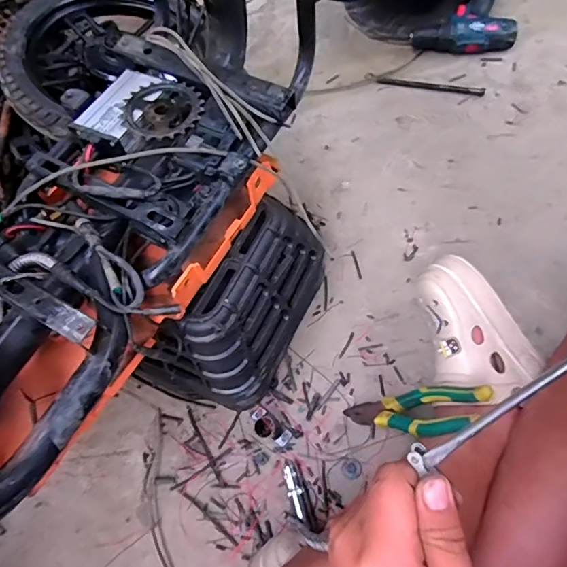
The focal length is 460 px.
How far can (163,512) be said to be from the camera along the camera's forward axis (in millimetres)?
600

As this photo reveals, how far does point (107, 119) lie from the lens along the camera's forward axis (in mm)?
497

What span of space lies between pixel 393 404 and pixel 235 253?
26.4cm

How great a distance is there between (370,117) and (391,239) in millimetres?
253

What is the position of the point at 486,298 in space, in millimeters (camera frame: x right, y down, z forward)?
(239, 17, 545)

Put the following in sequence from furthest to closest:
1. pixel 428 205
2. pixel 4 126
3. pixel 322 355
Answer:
pixel 4 126, pixel 428 205, pixel 322 355

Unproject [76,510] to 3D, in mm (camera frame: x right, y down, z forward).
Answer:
(-279, 306, 622)

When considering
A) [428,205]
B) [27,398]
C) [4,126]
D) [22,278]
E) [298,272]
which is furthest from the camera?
[4,126]

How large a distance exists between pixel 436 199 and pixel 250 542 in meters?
0.57

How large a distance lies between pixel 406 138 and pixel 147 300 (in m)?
0.55

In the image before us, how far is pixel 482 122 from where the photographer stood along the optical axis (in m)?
0.80

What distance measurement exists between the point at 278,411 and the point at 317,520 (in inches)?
5.61

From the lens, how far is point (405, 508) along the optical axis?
224 millimetres

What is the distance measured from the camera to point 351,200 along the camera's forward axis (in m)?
0.77

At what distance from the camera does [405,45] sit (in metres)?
0.89

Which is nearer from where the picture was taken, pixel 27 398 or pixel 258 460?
pixel 27 398

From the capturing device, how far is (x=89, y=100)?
52.3 centimetres

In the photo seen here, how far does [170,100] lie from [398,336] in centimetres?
42.8

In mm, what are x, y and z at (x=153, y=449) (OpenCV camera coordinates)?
(-178, 229, 637)

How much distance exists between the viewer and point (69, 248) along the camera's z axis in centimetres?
45.9

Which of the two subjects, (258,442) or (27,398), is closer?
(27,398)

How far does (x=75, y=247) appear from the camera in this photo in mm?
454
